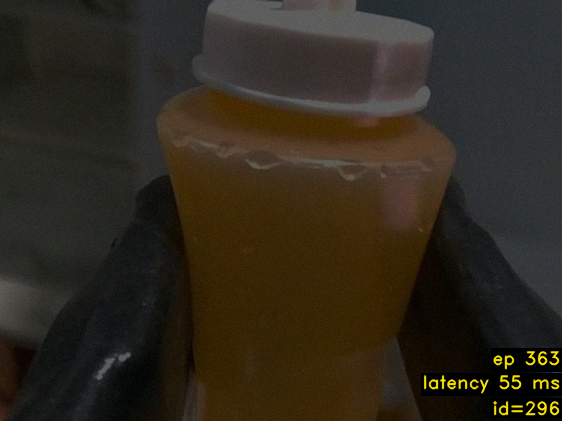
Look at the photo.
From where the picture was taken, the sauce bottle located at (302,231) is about 6.4 cm away.
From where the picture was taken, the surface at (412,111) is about 6.7 cm away.
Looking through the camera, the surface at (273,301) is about 7.1 cm away.
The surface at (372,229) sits 6.6 cm from the camera.
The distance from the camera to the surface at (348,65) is 6.0 cm.
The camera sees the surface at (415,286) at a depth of 8.1 cm.
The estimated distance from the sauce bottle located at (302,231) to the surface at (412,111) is 2.3 cm.
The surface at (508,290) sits 6.3 cm from the camera.
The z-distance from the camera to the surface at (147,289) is 6.0 cm.
